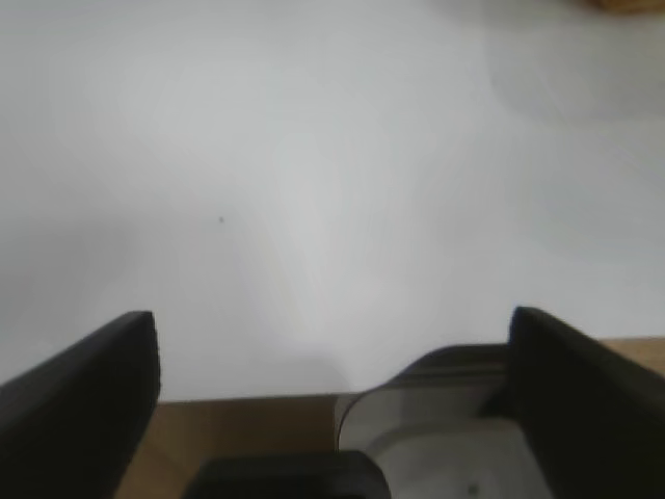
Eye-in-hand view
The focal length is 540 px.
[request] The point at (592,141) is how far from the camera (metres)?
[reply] I'd say 0.307 metres.
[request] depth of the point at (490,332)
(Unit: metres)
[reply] I'd estimate 0.289 metres.
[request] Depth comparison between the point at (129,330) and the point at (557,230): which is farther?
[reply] Looks like the point at (557,230).
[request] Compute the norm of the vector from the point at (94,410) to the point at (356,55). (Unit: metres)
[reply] Just about 0.247 metres.
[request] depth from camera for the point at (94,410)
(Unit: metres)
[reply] The depth is 0.094 metres.
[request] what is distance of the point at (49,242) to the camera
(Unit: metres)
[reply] Estimated at 0.273 metres.
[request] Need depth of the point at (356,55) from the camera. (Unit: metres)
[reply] It's 0.297 metres away.
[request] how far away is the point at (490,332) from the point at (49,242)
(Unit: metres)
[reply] approx 0.233 metres
